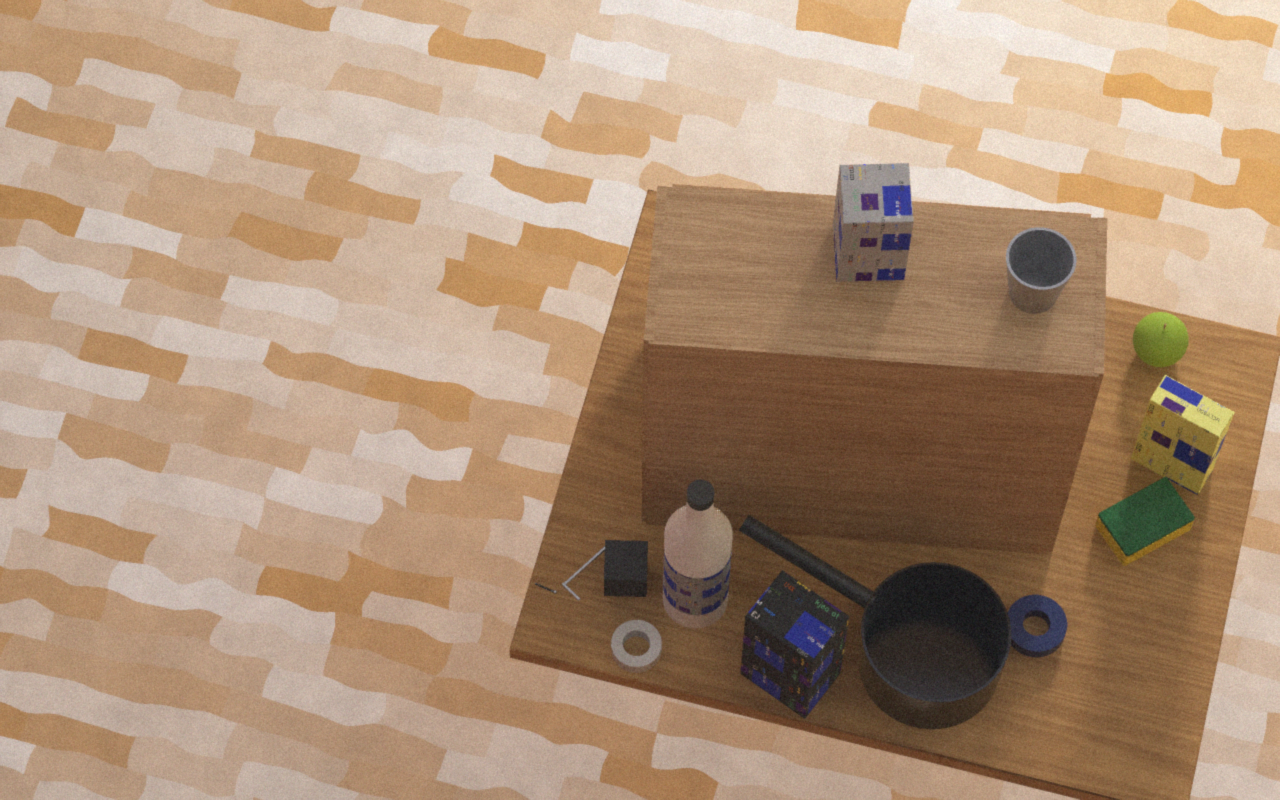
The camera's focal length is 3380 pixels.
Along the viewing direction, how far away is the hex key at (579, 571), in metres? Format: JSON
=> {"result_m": 3.95}
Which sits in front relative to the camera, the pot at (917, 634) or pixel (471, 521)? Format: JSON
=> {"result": "pot at (917, 634)"}
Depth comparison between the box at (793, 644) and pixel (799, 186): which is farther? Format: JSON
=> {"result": "pixel (799, 186)"}
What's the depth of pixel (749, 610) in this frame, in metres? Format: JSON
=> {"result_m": 3.93}
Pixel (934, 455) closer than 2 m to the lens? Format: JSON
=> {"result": false}
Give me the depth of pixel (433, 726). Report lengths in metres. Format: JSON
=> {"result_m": 4.56}
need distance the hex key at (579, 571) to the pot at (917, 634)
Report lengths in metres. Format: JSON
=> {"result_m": 0.40}
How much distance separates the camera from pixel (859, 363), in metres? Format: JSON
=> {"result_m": 3.56}
